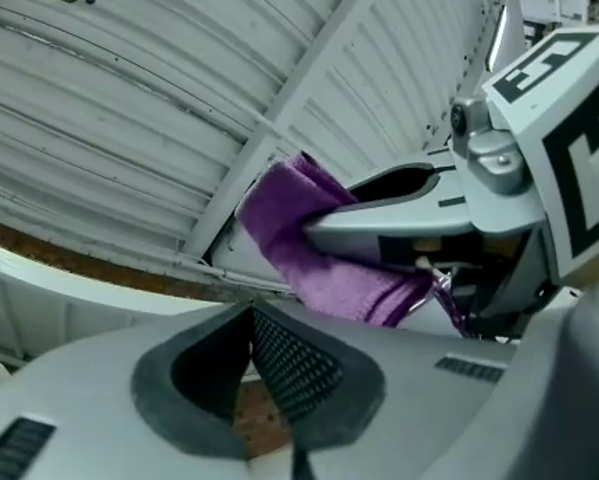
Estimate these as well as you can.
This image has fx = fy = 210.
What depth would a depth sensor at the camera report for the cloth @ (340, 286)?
5.5 inches
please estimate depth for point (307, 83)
38.2 inches
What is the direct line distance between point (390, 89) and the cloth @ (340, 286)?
80.0 inches
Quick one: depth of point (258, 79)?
39.4 inches
